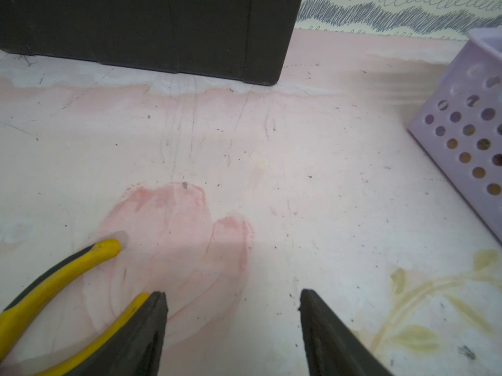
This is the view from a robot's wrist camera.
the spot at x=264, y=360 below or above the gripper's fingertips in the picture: Below.
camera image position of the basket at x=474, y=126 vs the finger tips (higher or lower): Higher.
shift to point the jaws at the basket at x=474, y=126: 19.1 centimetres to the right / 5.0 centimetres up.
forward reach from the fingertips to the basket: 10.6 centimetres.
